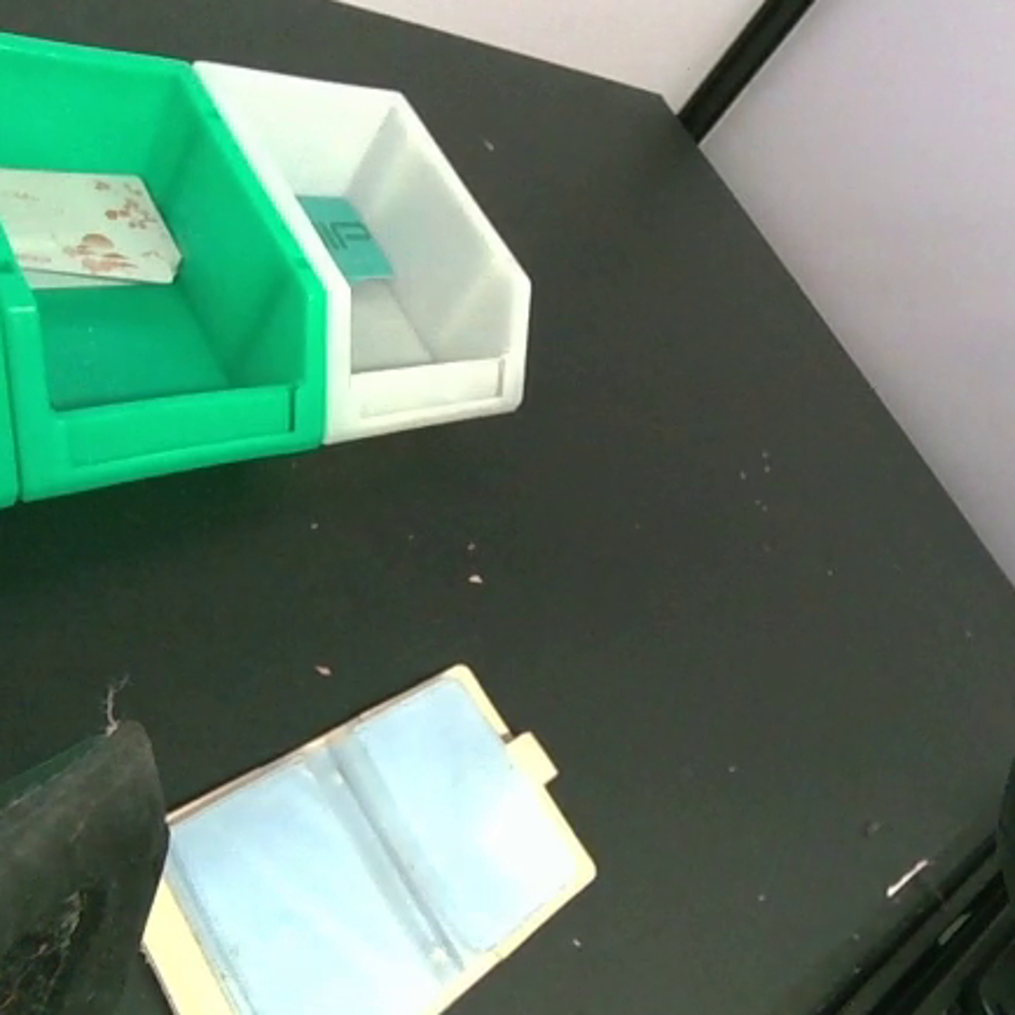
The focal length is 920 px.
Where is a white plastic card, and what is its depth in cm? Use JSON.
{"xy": [358, 878], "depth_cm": 32.0}
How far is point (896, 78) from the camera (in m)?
0.844
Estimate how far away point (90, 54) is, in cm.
37.7
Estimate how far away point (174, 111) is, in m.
0.410
